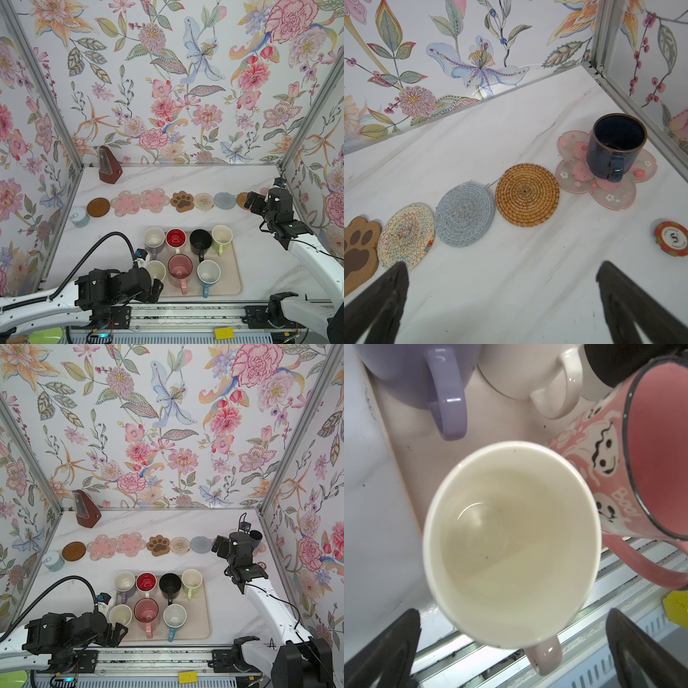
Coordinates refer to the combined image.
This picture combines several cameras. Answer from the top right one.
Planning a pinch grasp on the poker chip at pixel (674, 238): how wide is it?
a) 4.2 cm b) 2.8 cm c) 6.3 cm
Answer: a
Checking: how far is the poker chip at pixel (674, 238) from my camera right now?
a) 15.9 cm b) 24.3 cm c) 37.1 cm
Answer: b
